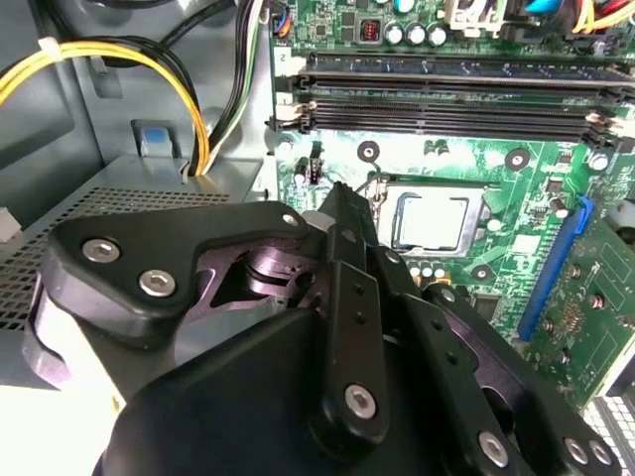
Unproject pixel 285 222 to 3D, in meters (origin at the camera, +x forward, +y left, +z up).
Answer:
(0.112, 0.009, 0.003)

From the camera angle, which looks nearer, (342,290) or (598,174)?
(342,290)

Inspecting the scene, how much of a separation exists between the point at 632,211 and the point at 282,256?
0.162m

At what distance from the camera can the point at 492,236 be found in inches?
8.87

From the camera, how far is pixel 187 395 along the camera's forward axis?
0.198ft

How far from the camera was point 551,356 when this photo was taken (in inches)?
8.72

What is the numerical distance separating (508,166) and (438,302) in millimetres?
117

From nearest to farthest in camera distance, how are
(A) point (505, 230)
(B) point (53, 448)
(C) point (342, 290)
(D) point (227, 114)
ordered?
(C) point (342, 290)
(B) point (53, 448)
(D) point (227, 114)
(A) point (505, 230)

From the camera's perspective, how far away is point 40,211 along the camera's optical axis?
19.4cm

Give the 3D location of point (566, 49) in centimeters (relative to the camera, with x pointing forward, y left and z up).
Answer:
(16.7, -10.7, 8.0)

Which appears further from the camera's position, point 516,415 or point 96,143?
point 96,143

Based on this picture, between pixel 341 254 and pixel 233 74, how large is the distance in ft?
0.432

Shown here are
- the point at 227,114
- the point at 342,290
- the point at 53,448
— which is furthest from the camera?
the point at 227,114

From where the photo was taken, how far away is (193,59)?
19.7 cm

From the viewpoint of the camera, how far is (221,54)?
0.637 ft

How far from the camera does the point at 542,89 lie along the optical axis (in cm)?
17.3

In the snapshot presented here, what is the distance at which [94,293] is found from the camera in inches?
2.63

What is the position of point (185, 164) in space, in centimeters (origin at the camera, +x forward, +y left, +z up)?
(22.0, 7.4, 4.0)

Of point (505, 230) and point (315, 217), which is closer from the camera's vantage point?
point (315, 217)

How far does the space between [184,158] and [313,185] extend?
3.04 inches

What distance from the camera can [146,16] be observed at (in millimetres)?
188

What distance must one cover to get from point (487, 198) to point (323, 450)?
0.185 m

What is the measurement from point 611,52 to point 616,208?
0.069 m
